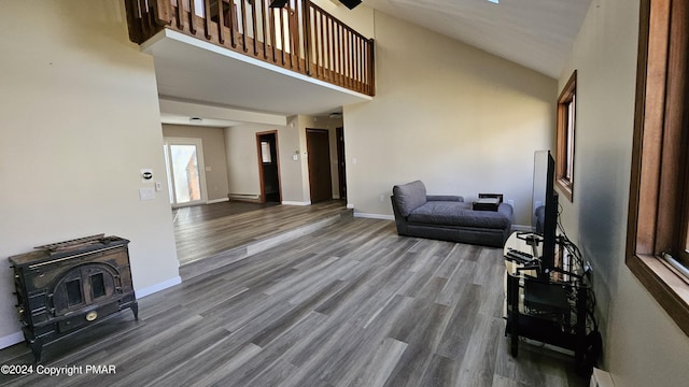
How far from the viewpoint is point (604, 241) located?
1.65 m

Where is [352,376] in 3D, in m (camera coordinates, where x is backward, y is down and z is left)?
(-1.69, 1.09, -0.05)

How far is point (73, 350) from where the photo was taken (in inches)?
81.3

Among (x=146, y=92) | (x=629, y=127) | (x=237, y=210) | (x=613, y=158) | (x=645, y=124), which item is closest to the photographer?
(x=645, y=124)

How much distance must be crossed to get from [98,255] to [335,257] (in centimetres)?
237

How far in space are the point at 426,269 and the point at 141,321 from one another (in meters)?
2.79

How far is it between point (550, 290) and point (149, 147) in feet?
11.8

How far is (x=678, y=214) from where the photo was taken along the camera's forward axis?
3.41ft

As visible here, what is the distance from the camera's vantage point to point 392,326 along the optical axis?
2172mm

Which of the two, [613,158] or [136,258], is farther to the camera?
[136,258]

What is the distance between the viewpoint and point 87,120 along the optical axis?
2434 millimetres

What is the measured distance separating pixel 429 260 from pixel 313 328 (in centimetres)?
184

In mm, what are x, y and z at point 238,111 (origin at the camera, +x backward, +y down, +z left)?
(-5676, -1651, 2125)

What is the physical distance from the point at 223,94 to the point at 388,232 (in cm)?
343

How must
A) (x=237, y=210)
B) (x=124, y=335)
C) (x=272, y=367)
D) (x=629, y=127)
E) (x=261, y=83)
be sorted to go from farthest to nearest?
(x=237, y=210)
(x=261, y=83)
(x=124, y=335)
(x=272, y=367)
(x=629, y=127)

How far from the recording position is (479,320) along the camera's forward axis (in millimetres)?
2201

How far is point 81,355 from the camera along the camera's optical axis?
6.59ft

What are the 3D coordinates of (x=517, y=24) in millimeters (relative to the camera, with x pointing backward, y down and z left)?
(-2689, -1610, -1641)

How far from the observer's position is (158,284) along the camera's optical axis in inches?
116

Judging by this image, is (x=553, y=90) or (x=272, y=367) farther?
(x=553, y=90)

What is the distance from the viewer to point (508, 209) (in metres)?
4.20

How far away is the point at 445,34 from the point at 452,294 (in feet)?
13.8
